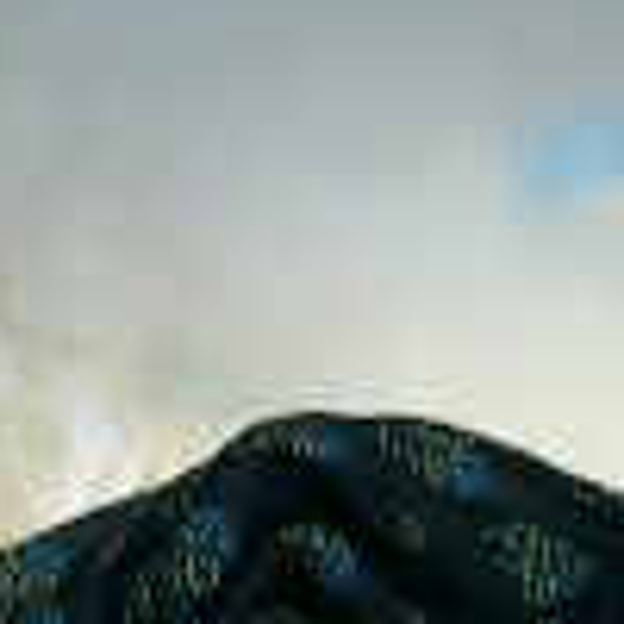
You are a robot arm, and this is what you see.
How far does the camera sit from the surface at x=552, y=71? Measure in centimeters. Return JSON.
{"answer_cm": 60.4}
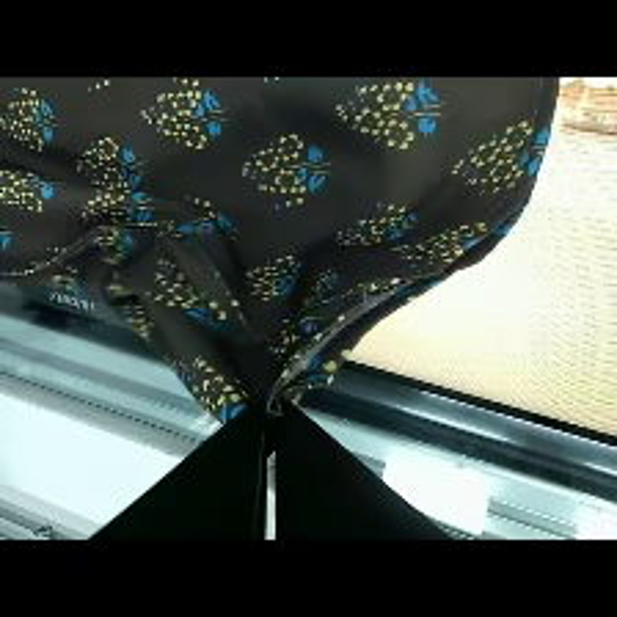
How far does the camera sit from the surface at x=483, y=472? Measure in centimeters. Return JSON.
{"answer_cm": 28.3}
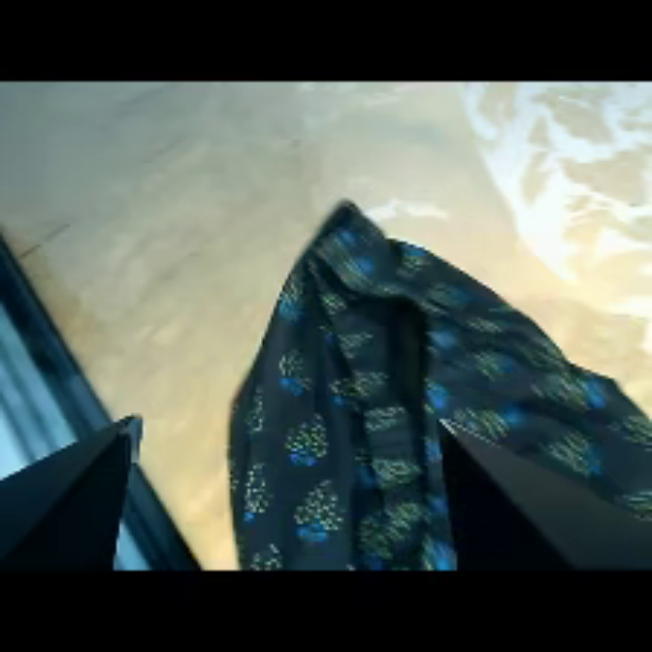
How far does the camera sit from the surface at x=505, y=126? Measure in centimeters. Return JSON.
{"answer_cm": 49.9}
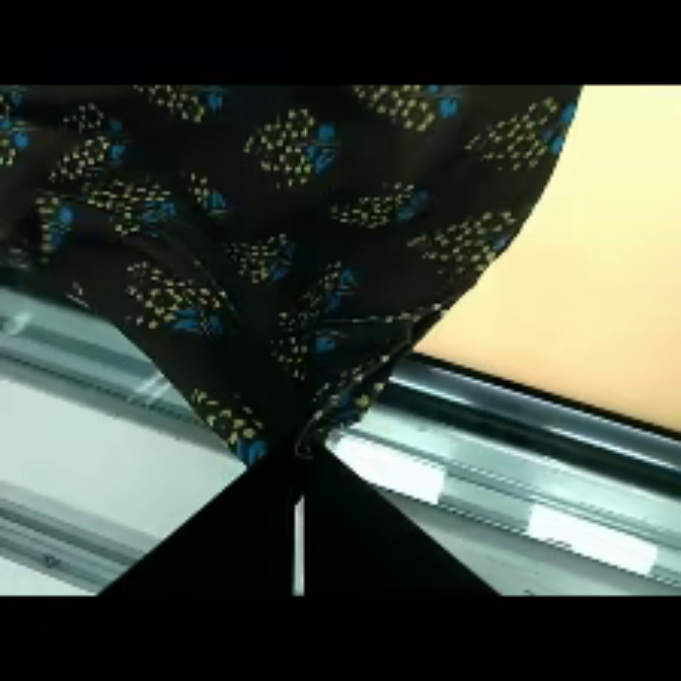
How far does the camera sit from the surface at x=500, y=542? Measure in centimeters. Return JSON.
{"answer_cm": 31.4}
